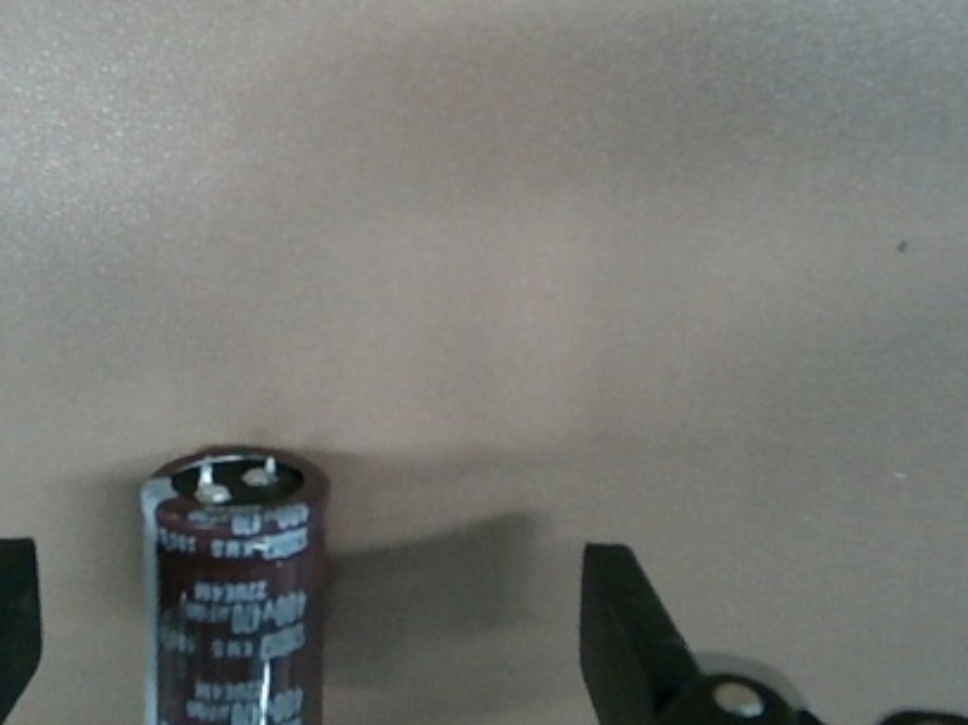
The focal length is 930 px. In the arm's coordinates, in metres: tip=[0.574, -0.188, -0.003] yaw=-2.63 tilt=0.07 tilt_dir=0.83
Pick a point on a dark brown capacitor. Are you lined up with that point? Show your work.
Dark brown capacitor: at (239, 628)
Where the gripper would land: (309, 593)
Error right in the picture ≈ -0.007 m
Error up in the picture ≈ 0.008 m, after correcting for the viewing angle (in raw pixels, the point is below the landing spot)
Picture right, in the arm's axes = (cos(yaw), sin(yaw)) = (cos(-2.63), sin(-2.63)) = (-0.872, -0.490)
Picture up, in the arm's axes = (-sin(yaw), cos(yaw)) = (0.490, -0.872)
Move = error right · picture right + error up · picture up = -0.007 · (-0.872, -0.490) + 0.008 · (0.490, -0.872) = (0.010, -0.004) m
New position = tip + move = (0.574, -0.188) + (0.010, -0.004) = (0.584, -0.192) m
Distance to move = √(0.010² + (-0.004)²) = 0.011 m
Lined up (within 0.02 m)? 0.011 < 0.02, so yes
